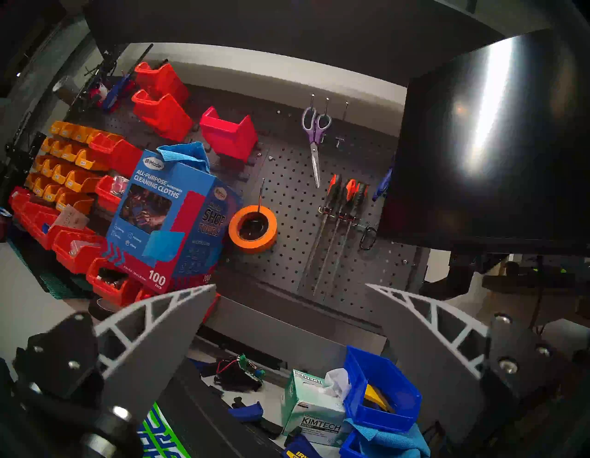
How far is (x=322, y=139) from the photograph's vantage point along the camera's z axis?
619 mm

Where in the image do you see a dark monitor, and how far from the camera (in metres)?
[495,143], 0.244 metres

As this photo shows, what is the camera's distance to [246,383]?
435 mm

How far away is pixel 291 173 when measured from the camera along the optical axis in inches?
24.00

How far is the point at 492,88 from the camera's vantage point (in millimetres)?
258

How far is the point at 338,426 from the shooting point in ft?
1.118

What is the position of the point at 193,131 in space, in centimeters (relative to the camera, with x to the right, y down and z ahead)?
(-30.0, -29.2, 65.7)

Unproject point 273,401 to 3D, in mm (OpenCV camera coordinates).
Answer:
(-38, 369, 434)

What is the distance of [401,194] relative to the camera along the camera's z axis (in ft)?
1.207

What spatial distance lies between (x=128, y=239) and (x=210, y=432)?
0.370 m

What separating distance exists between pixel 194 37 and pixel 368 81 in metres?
0.658

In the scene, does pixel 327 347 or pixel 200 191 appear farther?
pixel 327 347

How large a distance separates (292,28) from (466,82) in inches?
19.86

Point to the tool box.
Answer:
(159, 438)

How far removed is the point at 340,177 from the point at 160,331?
55.5 cm

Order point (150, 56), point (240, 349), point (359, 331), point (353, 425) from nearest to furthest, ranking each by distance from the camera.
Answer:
point (353, 425)
point (359, 331)
point (240, 349)
point (150, 56)

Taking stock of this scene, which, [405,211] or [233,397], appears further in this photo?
[233,397]

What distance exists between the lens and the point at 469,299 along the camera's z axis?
61.3 centimetres

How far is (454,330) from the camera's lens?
6.6 cm
